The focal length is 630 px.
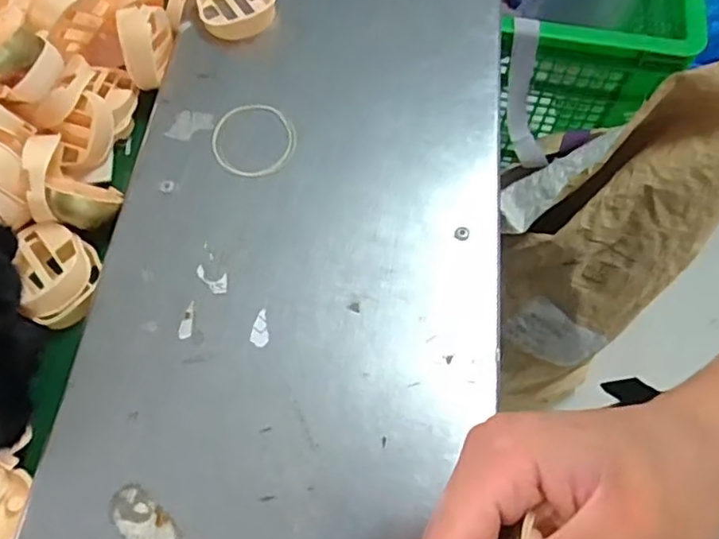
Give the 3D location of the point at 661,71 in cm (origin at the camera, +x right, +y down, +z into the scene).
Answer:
(36.0, -23.6, 75.9)

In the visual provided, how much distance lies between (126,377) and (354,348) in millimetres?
128

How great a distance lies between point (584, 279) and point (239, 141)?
500mm

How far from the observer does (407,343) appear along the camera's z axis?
36.2cm

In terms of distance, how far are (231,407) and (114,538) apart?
0.085 m

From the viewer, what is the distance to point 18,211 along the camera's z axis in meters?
0.372

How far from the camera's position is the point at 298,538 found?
31.4cm

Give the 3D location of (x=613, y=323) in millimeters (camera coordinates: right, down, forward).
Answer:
(315, 67, 787)

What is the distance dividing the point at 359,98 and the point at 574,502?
1.037ft

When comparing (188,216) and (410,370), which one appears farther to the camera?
(188,216)

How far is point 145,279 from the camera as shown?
1.218 ft

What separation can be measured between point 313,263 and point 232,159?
92mm

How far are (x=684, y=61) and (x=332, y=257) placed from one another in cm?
58.4

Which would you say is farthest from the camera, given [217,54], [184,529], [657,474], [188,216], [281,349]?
[217,54]

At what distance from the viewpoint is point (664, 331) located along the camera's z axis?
1.319m

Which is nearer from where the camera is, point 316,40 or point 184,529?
point 184,529

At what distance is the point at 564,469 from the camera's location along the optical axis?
0.213 meters

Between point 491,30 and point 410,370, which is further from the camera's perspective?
point 491,30

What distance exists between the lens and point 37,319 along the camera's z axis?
372mm

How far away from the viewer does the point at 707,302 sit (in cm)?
130.2

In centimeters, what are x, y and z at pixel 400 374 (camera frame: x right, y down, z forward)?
(2.3, 5.9, 35.4)

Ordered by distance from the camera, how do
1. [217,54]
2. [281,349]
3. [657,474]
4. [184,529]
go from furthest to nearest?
[217,54] > [281,349] > [184,529] > [657,474]

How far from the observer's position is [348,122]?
1.427ft
